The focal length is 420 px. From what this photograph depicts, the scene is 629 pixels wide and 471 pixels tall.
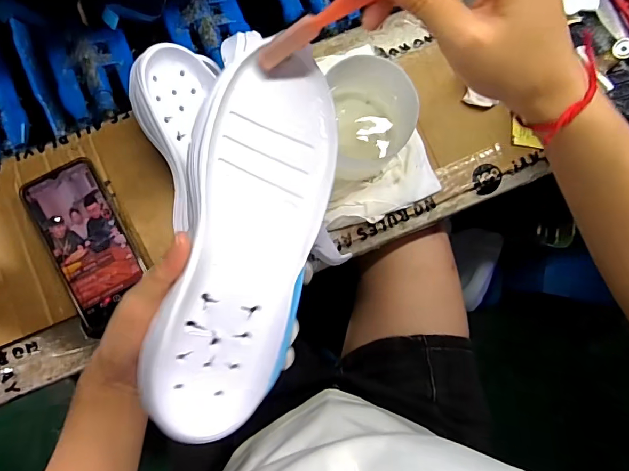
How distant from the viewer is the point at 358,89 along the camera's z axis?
1.469ft

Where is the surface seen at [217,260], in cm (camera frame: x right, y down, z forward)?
(-6.1, 1.6, 26.3)

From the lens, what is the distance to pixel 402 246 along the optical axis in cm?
51.4

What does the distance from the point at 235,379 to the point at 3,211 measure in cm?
33.2

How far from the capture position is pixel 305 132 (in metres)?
0.287

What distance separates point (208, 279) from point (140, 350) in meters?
0.057

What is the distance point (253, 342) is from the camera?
271 millimetres

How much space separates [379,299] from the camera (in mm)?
528

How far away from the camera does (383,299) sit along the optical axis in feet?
1.724

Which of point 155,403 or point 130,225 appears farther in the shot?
point 130,225

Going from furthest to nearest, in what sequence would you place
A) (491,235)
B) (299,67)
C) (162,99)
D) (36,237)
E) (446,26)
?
1. (491,235)
2. (36,237)
3. (162,99)
4. (299,67)
5. (446,26)

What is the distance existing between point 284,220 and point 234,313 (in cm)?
6.8

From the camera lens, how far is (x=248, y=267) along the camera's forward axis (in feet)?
0.891

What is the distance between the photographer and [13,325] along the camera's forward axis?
0.421 m

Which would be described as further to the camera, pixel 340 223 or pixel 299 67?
pixel 340 223

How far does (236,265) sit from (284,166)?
0.238ft

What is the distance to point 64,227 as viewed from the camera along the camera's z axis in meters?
0.418

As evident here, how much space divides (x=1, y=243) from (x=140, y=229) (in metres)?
0.138

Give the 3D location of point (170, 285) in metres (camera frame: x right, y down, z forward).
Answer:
(-0.083, 0.029, 0.241)

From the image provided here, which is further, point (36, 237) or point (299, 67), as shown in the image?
point (36, 237)

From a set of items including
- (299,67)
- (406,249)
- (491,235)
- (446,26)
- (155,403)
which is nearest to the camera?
(446,26)

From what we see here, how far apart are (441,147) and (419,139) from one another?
0.100ft

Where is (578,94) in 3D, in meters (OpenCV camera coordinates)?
(0.138, -0.074, 0.224)
